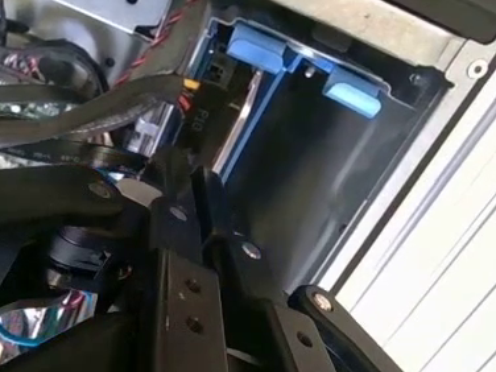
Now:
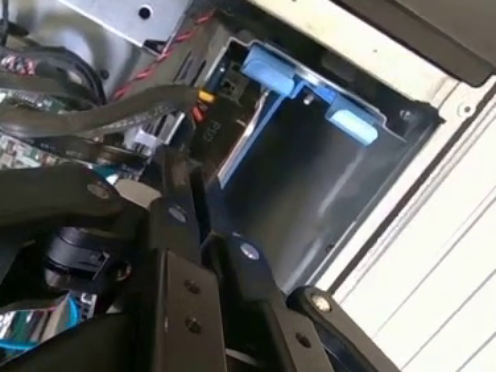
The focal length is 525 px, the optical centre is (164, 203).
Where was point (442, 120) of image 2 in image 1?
[450, 84]
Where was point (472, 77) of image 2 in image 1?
[481, 33]
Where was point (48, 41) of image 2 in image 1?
[49, 35]
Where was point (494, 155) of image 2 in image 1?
out of view
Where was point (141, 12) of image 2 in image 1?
out of view
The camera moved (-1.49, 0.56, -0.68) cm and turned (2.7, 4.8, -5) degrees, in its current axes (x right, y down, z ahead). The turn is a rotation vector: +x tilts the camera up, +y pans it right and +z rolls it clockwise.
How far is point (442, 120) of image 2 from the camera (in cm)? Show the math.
Match in image 1: (450, 84)
Lens distortion: small
Without the rotation = (450, 84) rotated by (-2.7, -4.8, 5) degrees = (401, 136)
Parallax in x = 401 - 442 = -41 px
Pixels from centre = 401 - 164 = 237 px
Depth = (focal length * move right - pixels from centre * move ahead) / parallax = (525 * (-1.49) - 237 * (-0.68)) / (-41) = (-782.25 - (-161.16)) / (-41) = -621.09 / (-41) = 15.1 cm
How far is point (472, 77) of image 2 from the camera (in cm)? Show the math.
Match in image 1: (481, 33)
Lens distortion: small
Without the rotation = (481, 33) rotated by (-2.7, -4.8, 5) degrees = (432, 92)
Parallax in x = 432 - 472 = -40 px
Pixels from centre = 432 - 164 = 268 px
Depth = (focal length * move right - pixels from centre * move ahead) / parallax = (525 * (-1.49) - 268 * (-0.68)) / (-40) = (-782.25 - (-182.24)) / (-40) = -600.01 / (-40) = 15.0 cm
